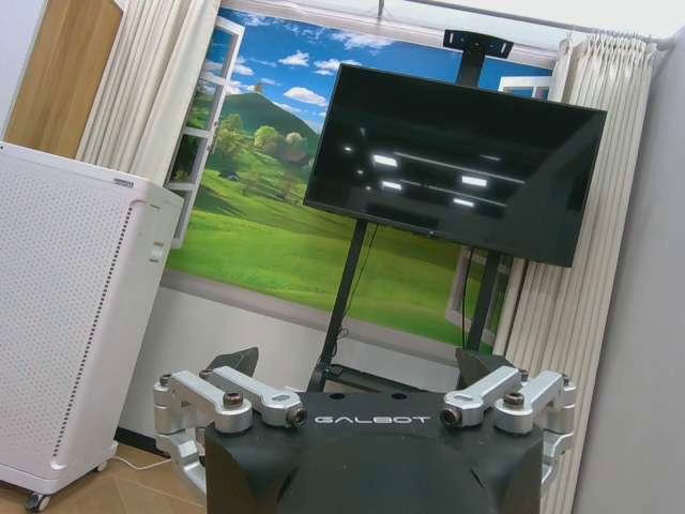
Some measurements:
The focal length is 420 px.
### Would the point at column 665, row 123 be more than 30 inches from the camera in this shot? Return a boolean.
true

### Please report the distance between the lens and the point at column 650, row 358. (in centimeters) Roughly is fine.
That's 126 centimeters.

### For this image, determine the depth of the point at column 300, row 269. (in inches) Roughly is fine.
Maybe 69 inches.

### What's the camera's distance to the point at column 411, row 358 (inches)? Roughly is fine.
Approximately 66 inches.

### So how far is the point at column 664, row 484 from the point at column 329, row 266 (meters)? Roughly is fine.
1.24 meters or so.

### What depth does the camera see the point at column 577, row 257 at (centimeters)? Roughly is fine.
Roughly 150 centimeters.

